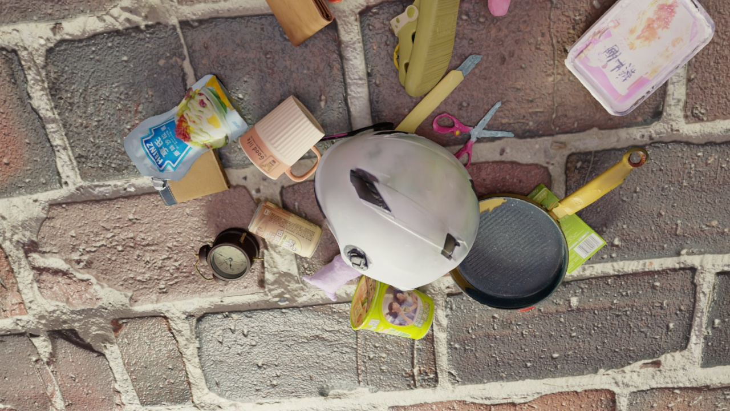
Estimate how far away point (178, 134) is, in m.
0.80
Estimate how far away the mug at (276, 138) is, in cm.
80.8
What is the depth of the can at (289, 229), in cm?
88.2
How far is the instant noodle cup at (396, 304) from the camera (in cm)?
91.7
